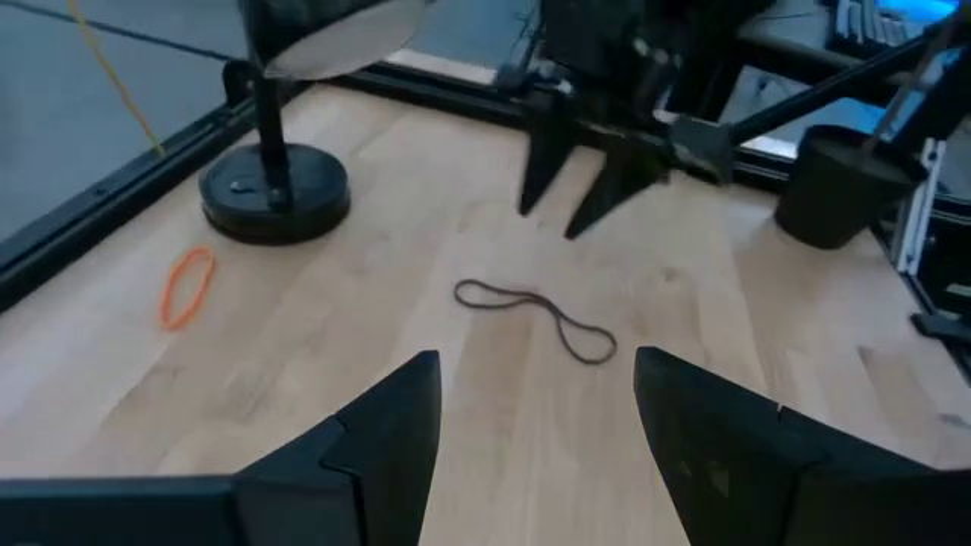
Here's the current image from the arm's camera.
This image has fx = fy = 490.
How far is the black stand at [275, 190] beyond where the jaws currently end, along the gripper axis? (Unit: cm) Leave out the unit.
32.4
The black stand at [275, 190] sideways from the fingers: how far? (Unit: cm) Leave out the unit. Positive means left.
19.5
